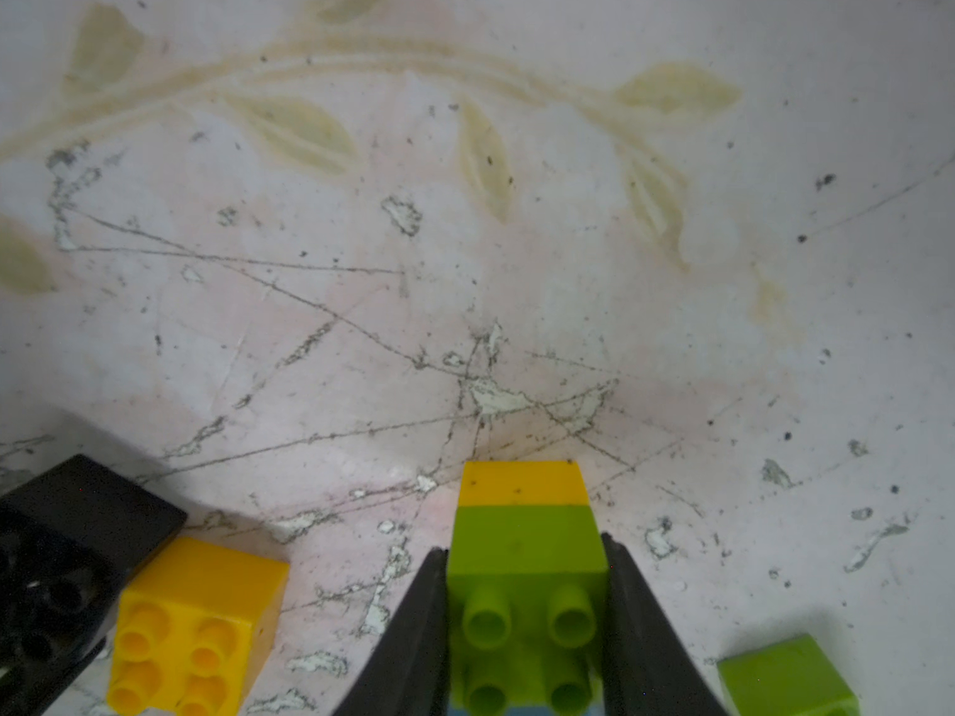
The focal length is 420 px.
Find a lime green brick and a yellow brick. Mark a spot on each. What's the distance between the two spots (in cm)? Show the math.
Lime green brick: at (783, 680), depth ≈ 12.6 cm
Yellow brick: at (497, 484), depth ≈ 10.8 cm
Difference across the image ≈ 10.4 cm
Depth difference = 12.6 − 10.8 = 1.8 cm
Straight-line distance = √(difference across the image² + depth difference²) = √(10.4² + 1.8²) = 10.6 cm
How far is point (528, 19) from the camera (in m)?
0.094
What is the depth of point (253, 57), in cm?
9.4
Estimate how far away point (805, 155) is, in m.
0.103
